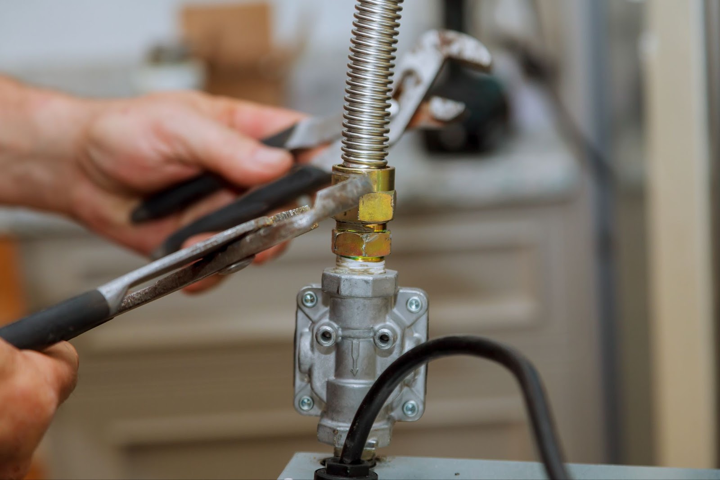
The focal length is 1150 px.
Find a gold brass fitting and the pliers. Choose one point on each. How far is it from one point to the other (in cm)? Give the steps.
Gold brass fitting: at (366, 217), depth ≈ 48.1 cm
Pliers: at (324, 134), depth ≈ 64.0 cm
Gap across the image ≈ 5.4 cm
Depth gap = 64.0 - 48.1 = 15.9 cm
Straight-line distance = √(gap across the image² + depth gap²) = √(5.4² + 15.9²) = 16.8 cm
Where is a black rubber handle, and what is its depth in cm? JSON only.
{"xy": [250, 205], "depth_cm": 61.2}
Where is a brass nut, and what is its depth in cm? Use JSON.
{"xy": [361, 244], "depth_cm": 48.4}
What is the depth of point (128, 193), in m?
0.772
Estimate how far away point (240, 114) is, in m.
0.745
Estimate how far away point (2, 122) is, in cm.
78.3
